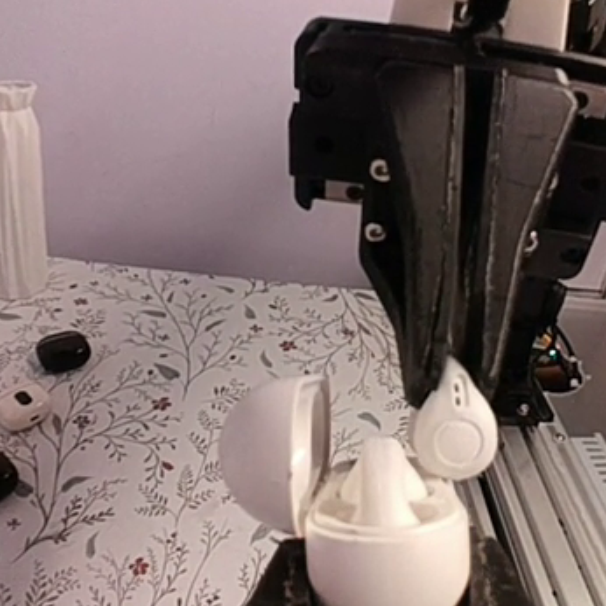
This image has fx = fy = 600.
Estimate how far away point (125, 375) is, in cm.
52.6
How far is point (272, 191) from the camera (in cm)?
75.8
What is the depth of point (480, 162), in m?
0.131
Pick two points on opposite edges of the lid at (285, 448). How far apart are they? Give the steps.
True size: about 1.7 cm
Endpoints: (225, 426), (327, 464)
Size in the image = sqrt((327 - 225)^2 + (464 - 426)^2) = 109 px
